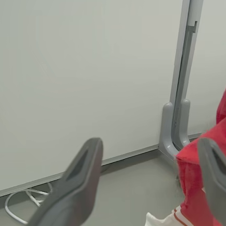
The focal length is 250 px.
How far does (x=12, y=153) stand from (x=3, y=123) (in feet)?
0.289

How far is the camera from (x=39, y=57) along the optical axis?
24.32 inches

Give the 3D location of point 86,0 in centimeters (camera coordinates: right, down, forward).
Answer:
(-5.7, -25.6, 60.8)

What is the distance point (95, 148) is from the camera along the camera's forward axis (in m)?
0.097

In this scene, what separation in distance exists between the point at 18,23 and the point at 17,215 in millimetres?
499

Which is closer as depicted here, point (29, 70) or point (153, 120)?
point (29, 70)

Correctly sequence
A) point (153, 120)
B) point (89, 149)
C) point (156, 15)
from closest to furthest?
point (89, 149)
point (156, 15)
point (153, 120)

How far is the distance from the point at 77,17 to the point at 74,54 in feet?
0.277

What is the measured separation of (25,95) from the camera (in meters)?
0.639

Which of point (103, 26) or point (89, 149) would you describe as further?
point (103, 26)

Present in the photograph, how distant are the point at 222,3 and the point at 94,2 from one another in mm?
415

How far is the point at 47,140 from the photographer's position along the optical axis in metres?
0.711

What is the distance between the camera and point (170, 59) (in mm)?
772

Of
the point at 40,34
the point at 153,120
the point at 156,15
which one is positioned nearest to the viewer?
the point at 40,34

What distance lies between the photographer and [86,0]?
0.607m

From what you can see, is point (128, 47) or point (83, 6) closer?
point (83, 6)

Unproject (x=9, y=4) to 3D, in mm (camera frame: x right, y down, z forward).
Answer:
(-202, -215, 553)

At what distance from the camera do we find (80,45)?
643 mm

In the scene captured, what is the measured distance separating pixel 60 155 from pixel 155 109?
1.070ft

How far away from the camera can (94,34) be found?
2.124 feet

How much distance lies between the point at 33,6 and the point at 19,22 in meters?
0.044

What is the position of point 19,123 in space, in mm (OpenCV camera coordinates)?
(-223, 26, 662)

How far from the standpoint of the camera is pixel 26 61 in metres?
0.610
